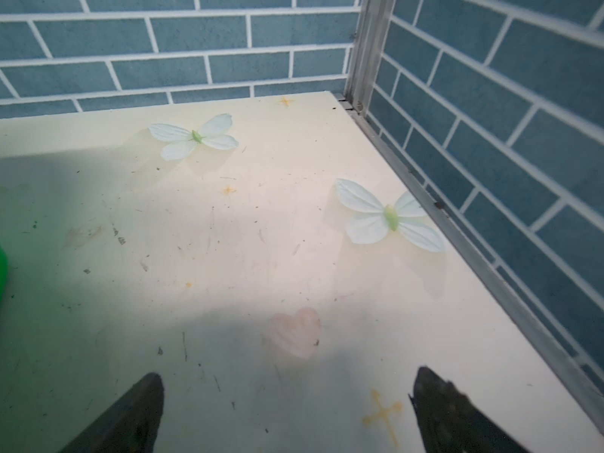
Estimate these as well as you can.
* **3D dist the surface at column 526, row 278 to the surface at column 197, row 214 (cm):** 31.0
* **extra camera distance the surface at column 57, row 100 compared to the surface at column 526, row 278 (cm):** 7.8
* **the surface at column 537, row 377 compared to the surface at column 382, row 13, nearer:** surface at column 537, row 377
* **estimated depth of the surface at column 188, row 133 (cm):** 30.8
* **measured depth of the surface at column 197, row 214 (cm):** 22.8
